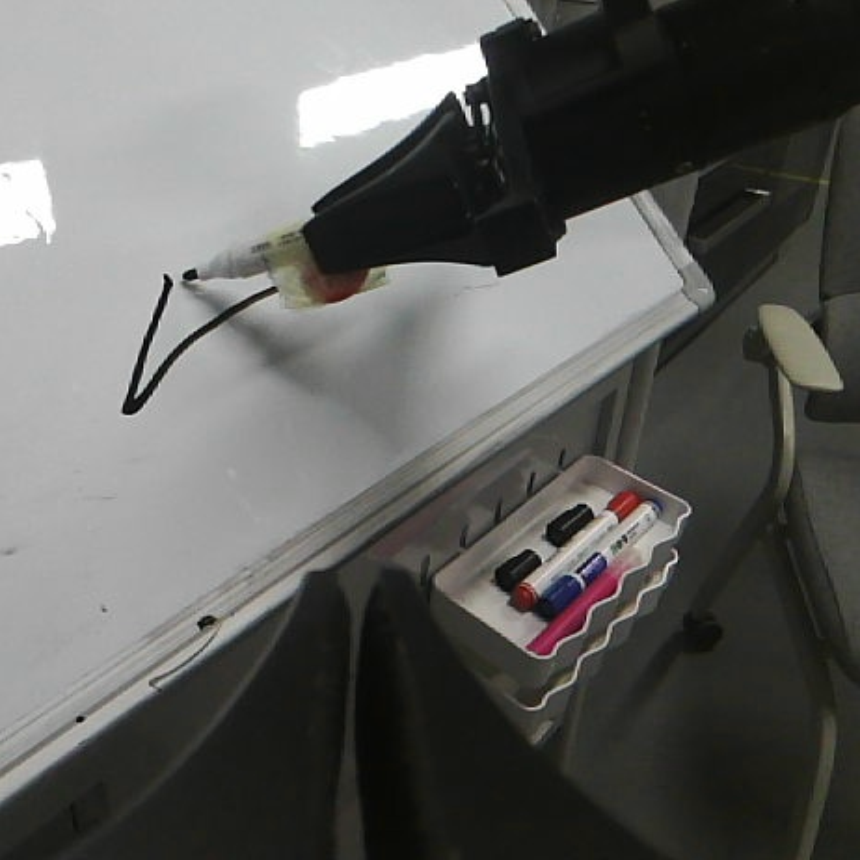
Question: Identify whether the marker tray seen at (490, 631) is left or right of the gripper in the image. Answer in JSON.
Answer: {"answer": "right"}

Question: how far do I still have to push forward to be even with the marker tray seen at (490, 631)
Give it in cm. Answer in JSON.
Answer: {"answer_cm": 35.2}

